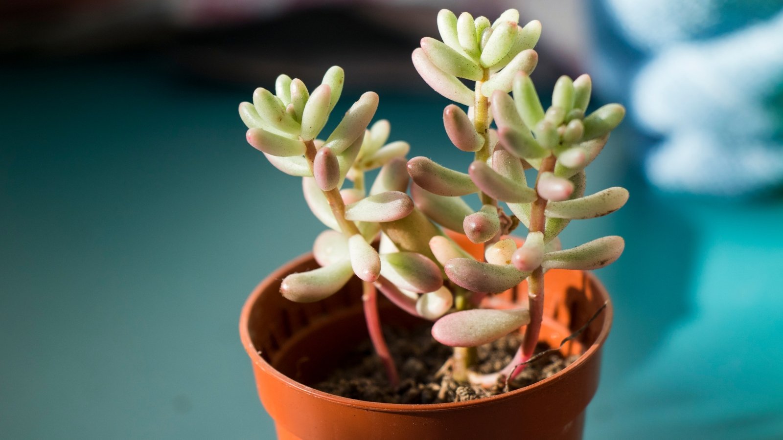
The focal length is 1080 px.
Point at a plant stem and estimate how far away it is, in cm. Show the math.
Position in the image: (459, 292)
Edge pixels: (461, 381), (487, 69)
Apparent size = √((487 - 461)² + (381 - 69)²) = 313 px
True size ≈ 7.8 cm
Depth = focal length · true size / apparent size = 1080 · 7.8 / 313 = 26.9 cm
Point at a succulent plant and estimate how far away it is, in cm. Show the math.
Position in the image: (443, 191)
Edge pixels: (305, 197), (622, 188)
Apparent size = √((622 - 305)² + (197 - 188)²) = 317 px
True size ≈ 7.0 cm
Depth = focal length · true size / apparent size = 1080 · 7.0 / 317 = 23.8 cm
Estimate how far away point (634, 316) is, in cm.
39.0
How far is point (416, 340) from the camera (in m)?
0.31
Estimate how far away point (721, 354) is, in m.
0.37
